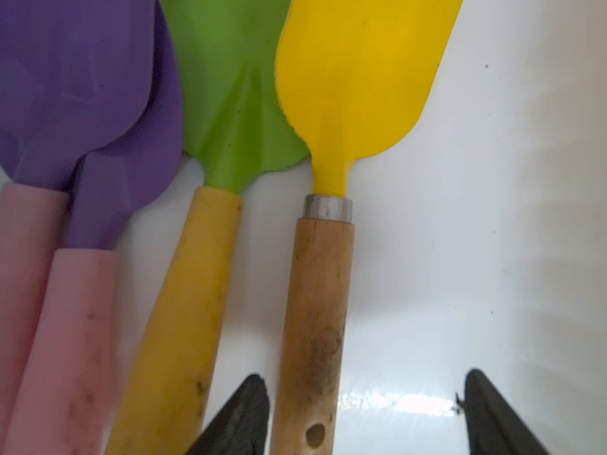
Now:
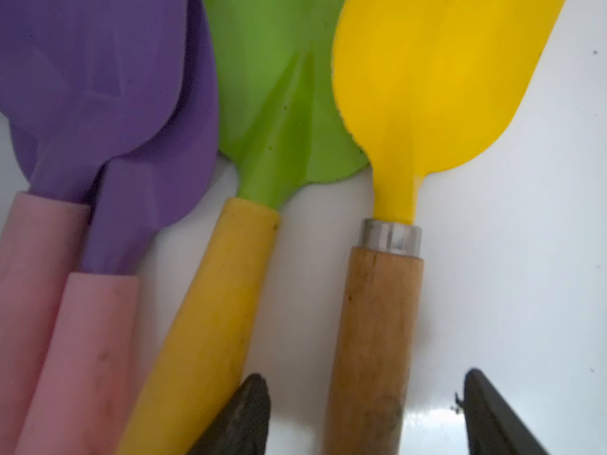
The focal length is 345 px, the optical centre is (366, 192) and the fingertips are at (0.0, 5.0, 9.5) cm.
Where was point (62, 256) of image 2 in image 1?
[47, 235]
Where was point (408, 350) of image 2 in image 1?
[345, 293]
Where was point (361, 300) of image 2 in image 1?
[306, 257]
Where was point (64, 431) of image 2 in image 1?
[61, 376]
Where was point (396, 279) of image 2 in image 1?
[333, 239]
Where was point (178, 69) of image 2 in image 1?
[148, 78]
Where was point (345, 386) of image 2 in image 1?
[296, 323]
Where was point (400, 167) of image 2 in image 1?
[333, 153]
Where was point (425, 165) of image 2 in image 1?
[354, 152]
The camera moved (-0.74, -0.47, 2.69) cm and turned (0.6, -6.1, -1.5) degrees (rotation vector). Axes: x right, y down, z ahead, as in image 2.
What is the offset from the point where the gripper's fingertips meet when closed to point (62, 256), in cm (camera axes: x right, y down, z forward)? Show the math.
Same point in image 1: (47, 235)
Lens distortion: small
Corrected for the turn = (47, 235) rotated by (-0.6, 6.1, 1.5) degrees = (108, 228)
Shift in x = 108 − 62 = 46 px
Pixels from centre = 108 − 366 = -258 px
Depth = (focal length × move right − pixels from centre × move ahead) ÷ shift = (345 × (-0.74) − (-258) × 2.69) ÷ 46 = (-255.3 − (-694.02)) ÷ 46 = 438.72 ÷ 46 = 9.5 cm
Right of the camera ≈ -8.4 cm
Down from the camera ≈ 1.6 cm
Offset = (right, down, depth) − fingertips = (-8.4, 1.6, 9.5) − (0.0, 5.0, 9.5) = (-8.4, -3.4, 0.0) cm
Is that point where the fingertips would close? no
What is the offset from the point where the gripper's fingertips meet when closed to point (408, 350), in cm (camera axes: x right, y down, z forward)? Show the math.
Same point in image 1: (345, 293)
Lens distortion: small
Corrected for the turn = (345, 293) rotated by (-0.6, 6.1, 1.5) degrees = (379, 297)
Shift in y = 297 − 350 = -53 px
Pixels from centre = 297 − 192 = 105 px
Depth = (focal length × move down − pixels from centre × move ahead) ÷ shift = (345 × (-0.47) − 105 × 2.69) ÷ (-53) = (-162.15 − 282.45) ÷ (-53) = -444.6 ÷ (-53) = 8.4 cm
Right of the camera ≈ 1.0 cm
Down from the camera ≈ 3.6 cm
Offset = (right, down, depth) − fingertips = (1.0, 3.6, 8.4) − (0.0, 5.0, 9.5) = (1.0, -1.4, -1.1) cm
Is that point where the fingertips would close? maybe
